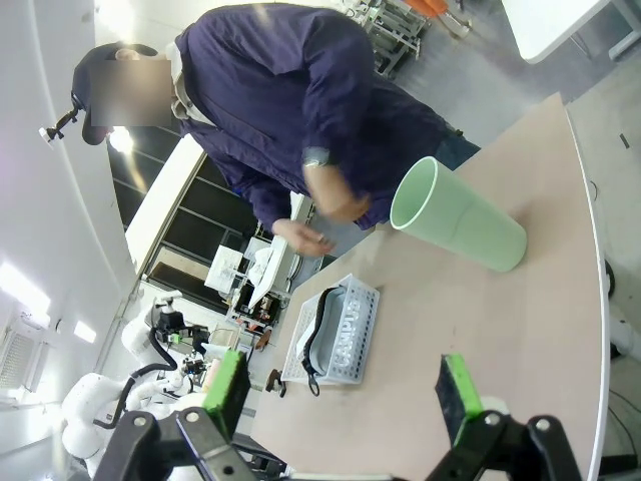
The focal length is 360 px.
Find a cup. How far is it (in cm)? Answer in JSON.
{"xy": [437, 209], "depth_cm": 35.1}
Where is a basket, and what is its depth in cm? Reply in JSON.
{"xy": [353, 340], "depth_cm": 66.8}
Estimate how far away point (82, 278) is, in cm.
345.0
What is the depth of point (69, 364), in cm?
340.2
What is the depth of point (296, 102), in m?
0.67
